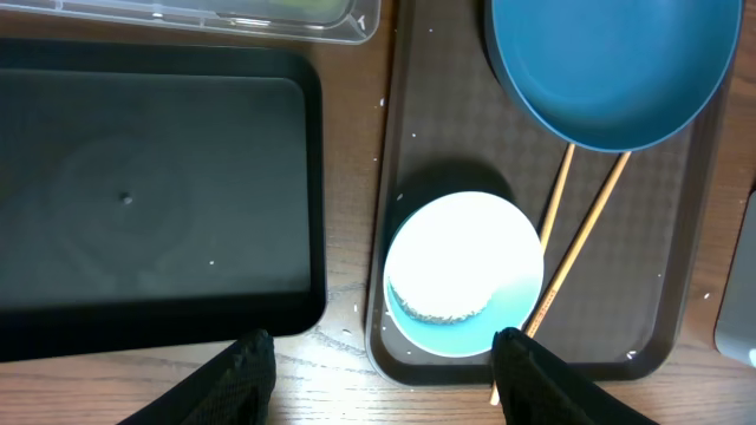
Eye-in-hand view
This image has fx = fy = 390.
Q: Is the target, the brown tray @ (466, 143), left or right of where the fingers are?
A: Right, I think.
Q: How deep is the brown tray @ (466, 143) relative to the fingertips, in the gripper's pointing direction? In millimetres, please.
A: Estimated 228 millimetres.
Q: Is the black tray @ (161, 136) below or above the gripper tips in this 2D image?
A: The black tray @ (161, 136) appears above the gripper tips in the 2D image.
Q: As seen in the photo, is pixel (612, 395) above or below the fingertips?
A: Pixel (612, 395) appears below the fingertips in the photo.
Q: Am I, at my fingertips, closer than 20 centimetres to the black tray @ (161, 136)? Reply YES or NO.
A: NO
